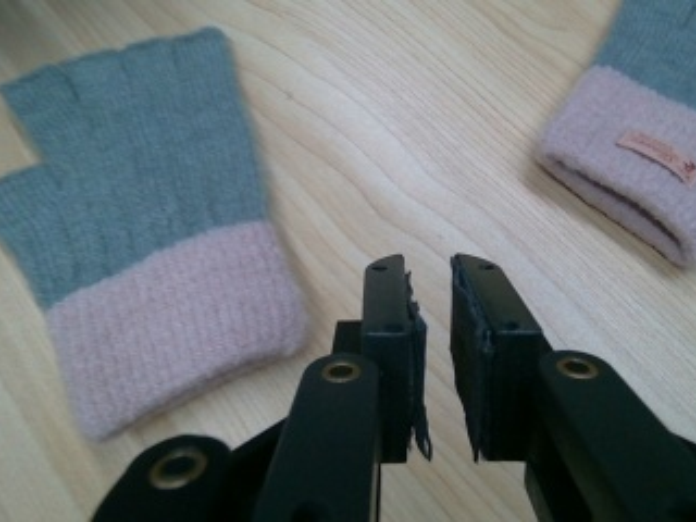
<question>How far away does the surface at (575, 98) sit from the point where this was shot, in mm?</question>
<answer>Close to 186 mm.</answer>
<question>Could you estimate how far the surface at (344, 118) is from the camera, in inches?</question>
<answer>Around 8.1 in.</answer>
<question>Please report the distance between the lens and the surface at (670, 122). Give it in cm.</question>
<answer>18.0 cm or so.</answer>
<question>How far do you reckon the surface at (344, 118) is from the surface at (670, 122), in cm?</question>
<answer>~13.4 cm</answer>
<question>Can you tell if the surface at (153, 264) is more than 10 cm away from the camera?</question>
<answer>yes</answer>
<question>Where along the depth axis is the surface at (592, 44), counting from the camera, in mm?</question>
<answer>Estimated at 211 mm.</answer>
